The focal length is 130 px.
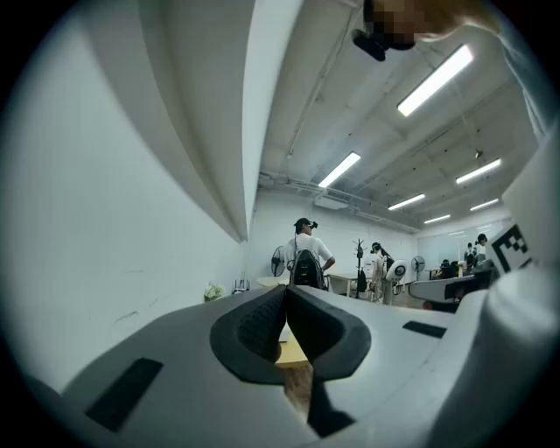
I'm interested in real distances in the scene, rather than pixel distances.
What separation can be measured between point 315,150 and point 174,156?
2651 millimetres

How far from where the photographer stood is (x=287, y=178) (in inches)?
120.29

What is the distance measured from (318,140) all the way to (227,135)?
2384mm

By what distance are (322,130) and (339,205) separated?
91.25 inches

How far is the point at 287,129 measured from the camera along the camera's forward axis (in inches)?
75.36

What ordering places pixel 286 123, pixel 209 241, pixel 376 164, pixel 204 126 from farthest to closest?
pixel 376 164
pixel 286 123
pixel 209 241
pixel 204 126

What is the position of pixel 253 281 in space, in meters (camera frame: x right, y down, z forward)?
(-0.702, 1.465, 3.096)

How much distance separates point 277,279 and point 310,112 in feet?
9.122

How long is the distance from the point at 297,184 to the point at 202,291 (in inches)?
125.49

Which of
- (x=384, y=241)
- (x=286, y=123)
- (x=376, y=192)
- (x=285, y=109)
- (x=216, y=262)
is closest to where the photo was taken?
(x=216, y=262)

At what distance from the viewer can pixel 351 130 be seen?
186.5 cm

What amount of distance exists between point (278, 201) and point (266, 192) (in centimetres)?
44.2

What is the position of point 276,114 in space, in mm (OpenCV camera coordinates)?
(-68, -1612, 1638)

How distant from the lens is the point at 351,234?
4023 millimetres

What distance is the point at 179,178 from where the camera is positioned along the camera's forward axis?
30.7cm

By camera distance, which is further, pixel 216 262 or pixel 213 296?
pixel 216 262

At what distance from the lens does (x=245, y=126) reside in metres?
0.306

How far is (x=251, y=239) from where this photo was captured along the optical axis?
335.7cm

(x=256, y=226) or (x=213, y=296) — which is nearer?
(x=213, y=296)

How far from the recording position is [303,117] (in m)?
1.560

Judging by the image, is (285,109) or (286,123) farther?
(286,123)

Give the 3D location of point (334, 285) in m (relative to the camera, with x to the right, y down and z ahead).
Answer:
(1.463, 1.741, 3.300)

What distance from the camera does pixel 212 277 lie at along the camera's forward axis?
818 millimetres
